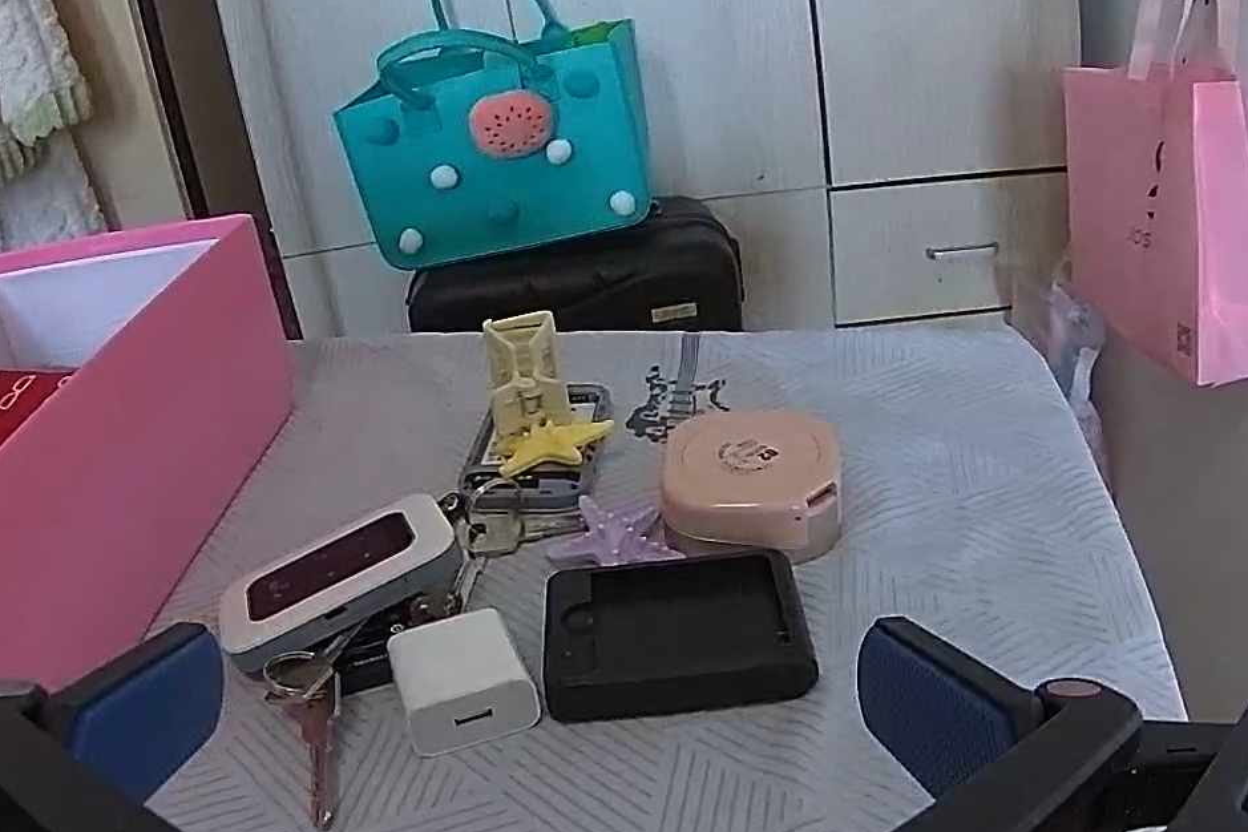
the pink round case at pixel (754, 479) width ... 7.0 centimeters
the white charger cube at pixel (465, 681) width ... 4.2 centimeters
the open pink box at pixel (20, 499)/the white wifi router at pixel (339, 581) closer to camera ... the open pink box
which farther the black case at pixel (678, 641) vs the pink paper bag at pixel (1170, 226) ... the pink paper bag
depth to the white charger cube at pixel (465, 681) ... 30.6 centimeters
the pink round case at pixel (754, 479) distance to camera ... 37.2 centimeters
